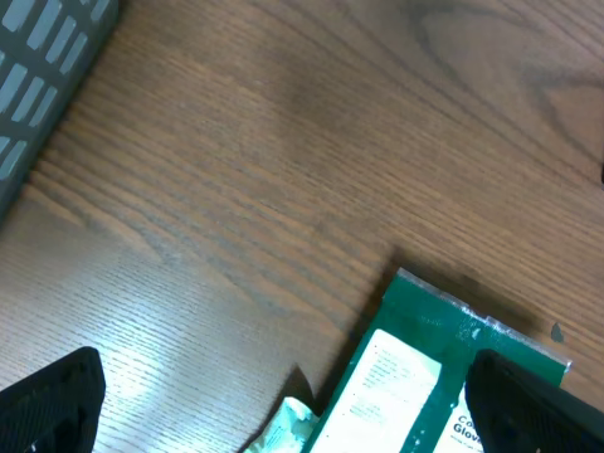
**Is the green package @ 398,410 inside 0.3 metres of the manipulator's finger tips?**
yes

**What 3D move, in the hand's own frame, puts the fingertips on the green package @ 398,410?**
right by 0.079 metres, down by 0.162 metres and forward by 0.123 metres

